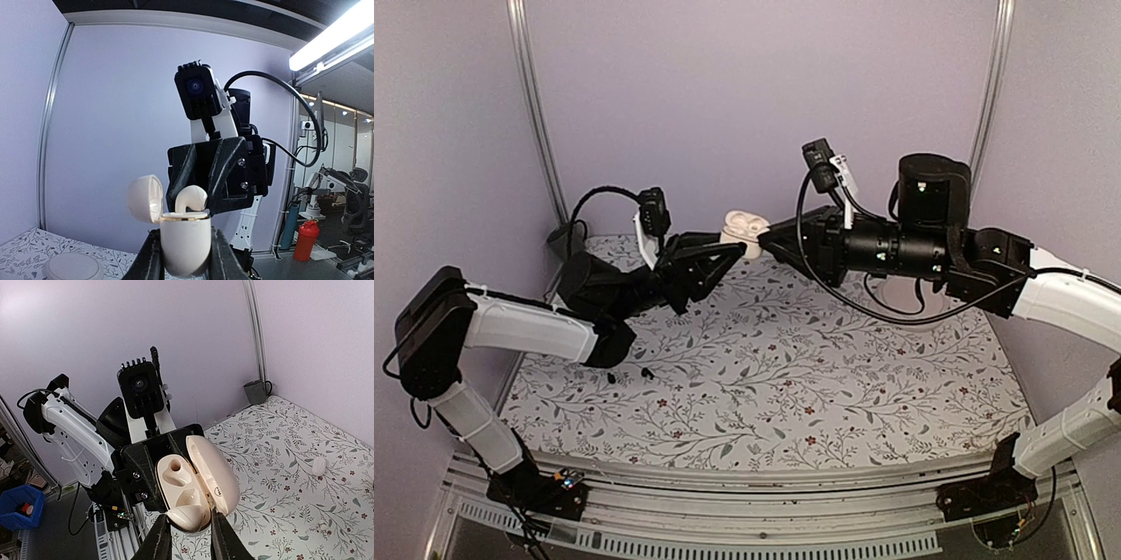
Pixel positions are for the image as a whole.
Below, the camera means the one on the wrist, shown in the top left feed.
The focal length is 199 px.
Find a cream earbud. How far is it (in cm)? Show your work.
Position in the image: (191, 198)
Edge pixels: (176, 199), (207, 199)
Size in the image = 207 - 176 = 31 px
Real size ≈ 1.8 cm
Distance = focal length * real size / size in the image = 199 * 1.8 / 31 = 11.6 cm
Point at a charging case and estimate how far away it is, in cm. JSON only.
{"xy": [184, 245], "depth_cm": 6.9}
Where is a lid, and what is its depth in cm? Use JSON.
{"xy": [146, 198], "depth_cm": 8.1}
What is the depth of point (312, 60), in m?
0.516
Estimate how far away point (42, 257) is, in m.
0.459
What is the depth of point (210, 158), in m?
0.185
